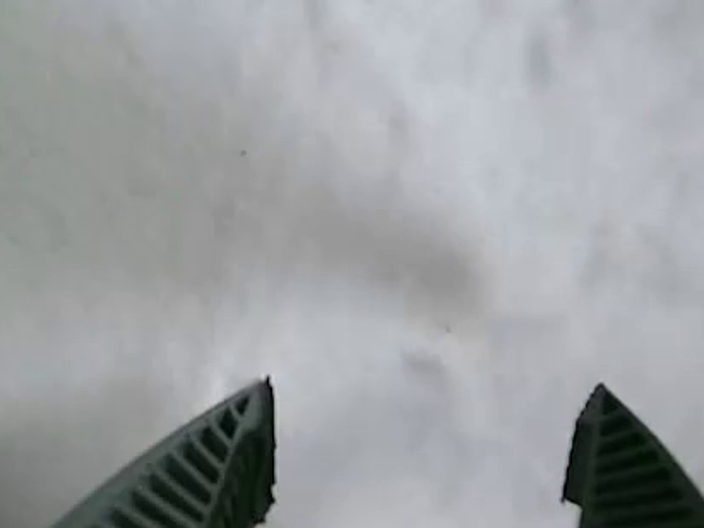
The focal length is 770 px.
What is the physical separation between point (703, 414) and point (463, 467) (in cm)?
4.6

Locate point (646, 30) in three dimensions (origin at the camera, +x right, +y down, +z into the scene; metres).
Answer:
(0.051, -0.041, 0.138)

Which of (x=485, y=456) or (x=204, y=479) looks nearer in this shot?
(x=204, y=479)

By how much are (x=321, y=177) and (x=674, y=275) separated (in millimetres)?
68

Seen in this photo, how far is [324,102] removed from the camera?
0.14 meters

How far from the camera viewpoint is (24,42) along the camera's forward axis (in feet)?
0.46

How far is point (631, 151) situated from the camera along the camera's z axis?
14.2cm

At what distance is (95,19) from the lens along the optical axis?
0.14 metres

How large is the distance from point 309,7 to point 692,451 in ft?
0.36

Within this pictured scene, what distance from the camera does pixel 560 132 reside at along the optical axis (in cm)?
14.1

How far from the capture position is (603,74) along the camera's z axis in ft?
0.46

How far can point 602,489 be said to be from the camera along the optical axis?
0.10 metres

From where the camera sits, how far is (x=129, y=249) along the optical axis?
146mm

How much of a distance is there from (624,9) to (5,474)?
5.79 inches

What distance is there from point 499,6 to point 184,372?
9.0cm

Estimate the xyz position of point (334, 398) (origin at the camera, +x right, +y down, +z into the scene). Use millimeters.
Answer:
(-3, 26, 151)

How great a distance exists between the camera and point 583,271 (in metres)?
0.15

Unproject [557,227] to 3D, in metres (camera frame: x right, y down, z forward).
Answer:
(0.038, -0.007, 0.144)

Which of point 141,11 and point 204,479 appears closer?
point 204,479

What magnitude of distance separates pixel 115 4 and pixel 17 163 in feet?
0.11

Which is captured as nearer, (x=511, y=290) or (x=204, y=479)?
(x=204, y=479)
